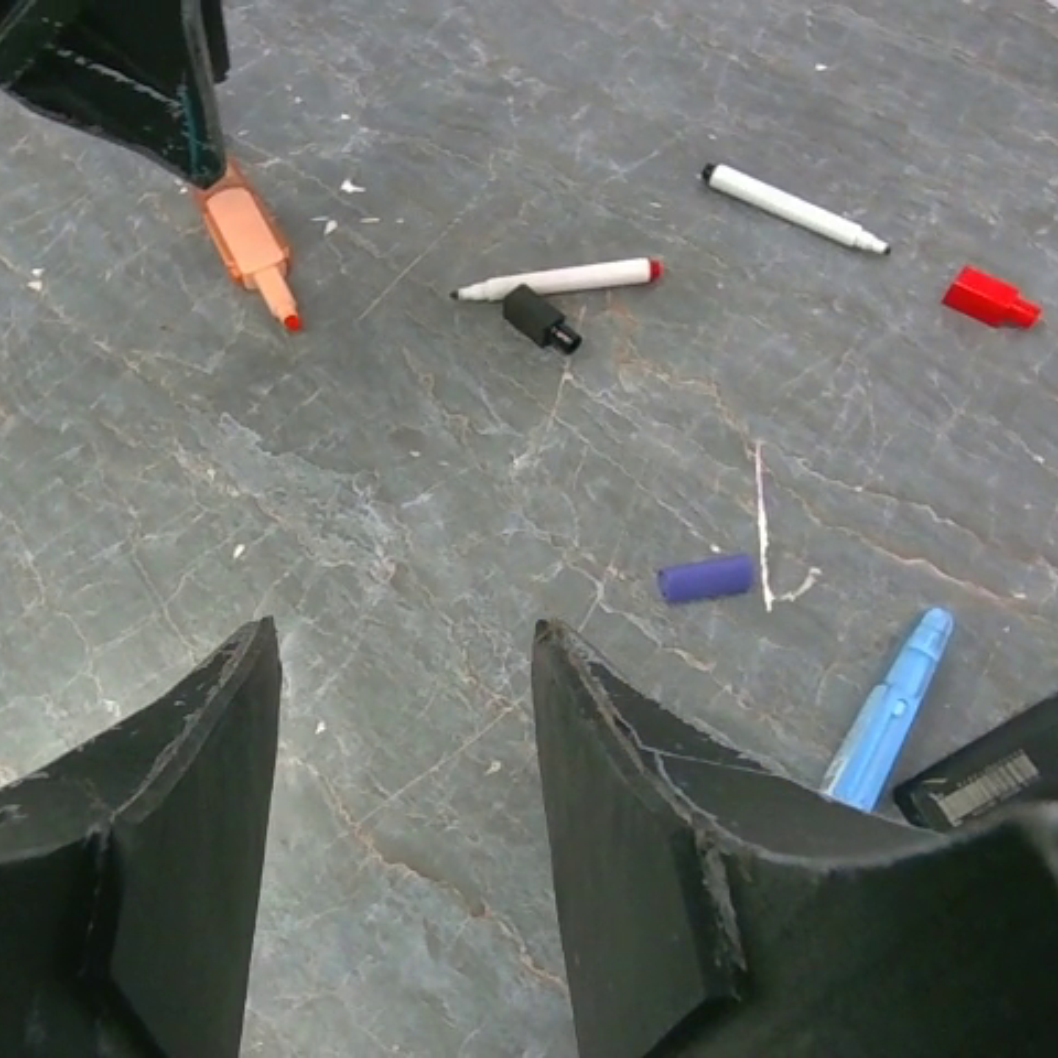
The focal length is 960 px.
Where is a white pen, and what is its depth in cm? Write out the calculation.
Pixel: (560, 278)
Endpoints: (452, 291), (660, 269)
Size in the image = √((660 − 452)² + (291 − 269)²) = 209 px
Real size ≈ 8.5 cm
Distance = focal length × real size ÷ size in the image = 960 × 8.5 ÷ 209 = 39.0 cm
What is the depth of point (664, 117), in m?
0.438
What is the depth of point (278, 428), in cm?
36.8
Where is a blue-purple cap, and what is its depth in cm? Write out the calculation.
Pixel: (706, 578)
Endpoints: (660, 588), (755, 570)
Size in the image = √((755 − 660)² + (588 − 570)²) = 97 px
Real size ≈ 3.3 cm
Distance = focal length × real size ÷ size in the image = 960 × 3.3 ÷ 97 = 32.7 cm
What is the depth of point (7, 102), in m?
0.462
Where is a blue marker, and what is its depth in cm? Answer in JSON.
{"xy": [889, 706], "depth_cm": 28.9}
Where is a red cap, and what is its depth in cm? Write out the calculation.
Pixel: (990, 298)
Endpoints: (952, 282), (1035, 323)
Size in the image = √((1035 − 952)² + (323 − 282)²) = 93 px
Real size ≈ 3.5 cm
Distance = focal length × real size ÷ size in the image = 960 × 3.5 ÷ 93 = 36.1 cm
